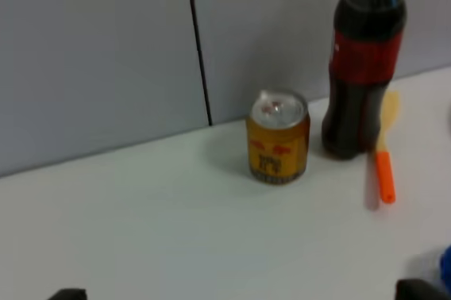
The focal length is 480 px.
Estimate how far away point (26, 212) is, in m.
0.47
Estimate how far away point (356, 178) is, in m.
0.47
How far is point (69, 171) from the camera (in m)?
0.51
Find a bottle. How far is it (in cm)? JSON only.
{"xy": [369, 25], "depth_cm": 37.4}
